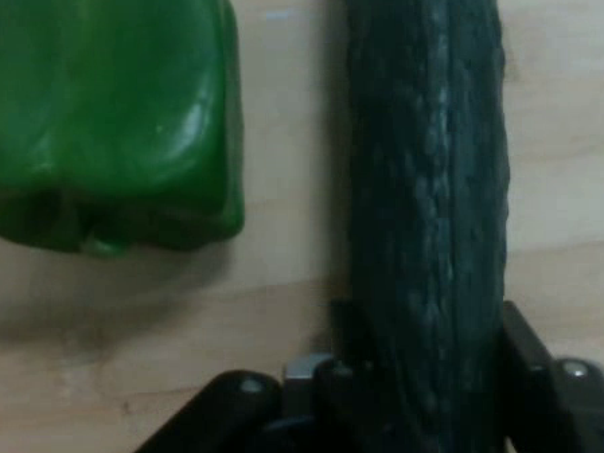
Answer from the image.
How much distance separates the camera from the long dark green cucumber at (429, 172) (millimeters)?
Around 158 millimeters.

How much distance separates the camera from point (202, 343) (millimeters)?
Around 213 millimeters.

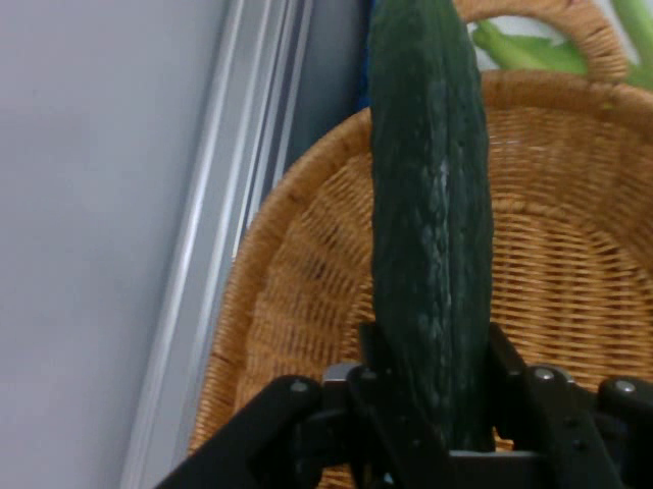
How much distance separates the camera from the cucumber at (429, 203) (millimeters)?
Around 148 millimeters.

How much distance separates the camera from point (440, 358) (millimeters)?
Around 144 millimeters.

